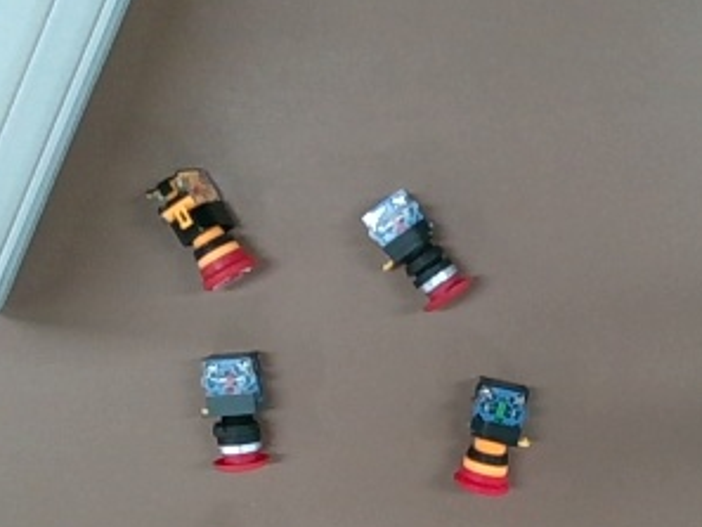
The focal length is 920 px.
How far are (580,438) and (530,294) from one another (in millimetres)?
108

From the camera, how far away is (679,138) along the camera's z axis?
60.2 cm

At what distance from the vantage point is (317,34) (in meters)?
0.618

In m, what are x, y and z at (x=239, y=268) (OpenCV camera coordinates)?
(-0.071, 0.004, 0.610)

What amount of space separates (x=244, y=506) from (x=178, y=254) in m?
0.184

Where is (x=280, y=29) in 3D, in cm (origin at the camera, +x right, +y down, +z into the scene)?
(-4.5, -15.2, 62.0)

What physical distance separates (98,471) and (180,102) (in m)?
0.263

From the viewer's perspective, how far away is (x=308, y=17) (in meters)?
0.618

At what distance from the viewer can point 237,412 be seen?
24.40 inches

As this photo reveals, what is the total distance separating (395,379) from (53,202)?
0.854ft

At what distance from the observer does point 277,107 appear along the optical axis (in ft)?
2.048

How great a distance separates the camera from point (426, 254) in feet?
1.960

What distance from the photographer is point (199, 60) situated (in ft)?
2.056

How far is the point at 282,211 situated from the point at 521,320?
17.8cm

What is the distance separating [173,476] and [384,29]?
1.113 feet

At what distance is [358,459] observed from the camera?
0.639 metres

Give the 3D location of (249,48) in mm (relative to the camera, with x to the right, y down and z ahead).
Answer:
(-65, -140, 623)

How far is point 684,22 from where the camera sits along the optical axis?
59.6 centimetres
